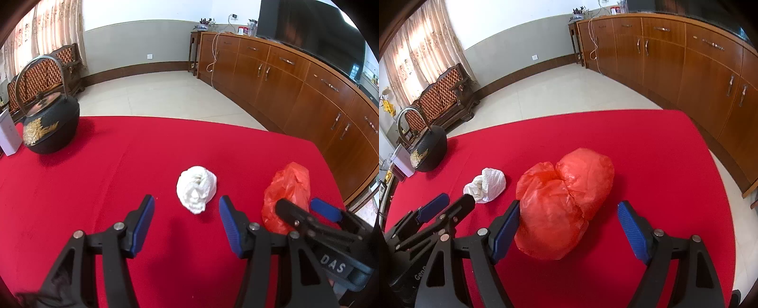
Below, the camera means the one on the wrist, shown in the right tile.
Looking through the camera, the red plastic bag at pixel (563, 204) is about 9 cm away.
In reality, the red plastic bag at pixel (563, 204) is 6 cm wide.
